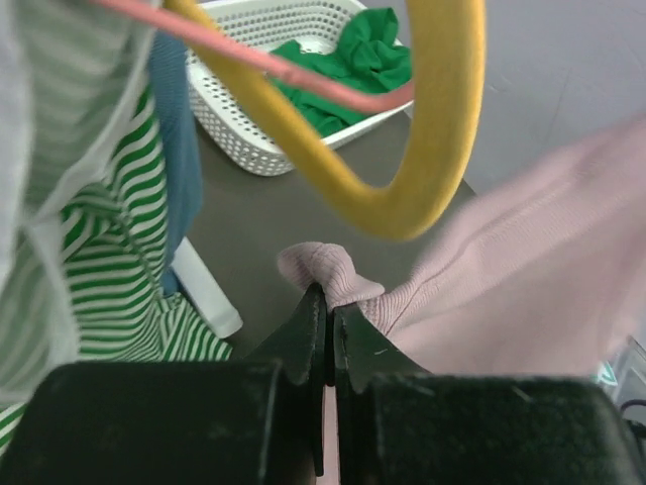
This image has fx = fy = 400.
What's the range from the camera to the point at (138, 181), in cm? About 15.5 cm
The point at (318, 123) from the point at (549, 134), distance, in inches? About 14.1 in
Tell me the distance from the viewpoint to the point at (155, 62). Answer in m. About 0.144 m
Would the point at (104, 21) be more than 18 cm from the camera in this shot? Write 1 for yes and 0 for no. 0
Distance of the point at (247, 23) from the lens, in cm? About 55.5 cm
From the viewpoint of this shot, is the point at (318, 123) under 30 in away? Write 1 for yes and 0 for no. 1
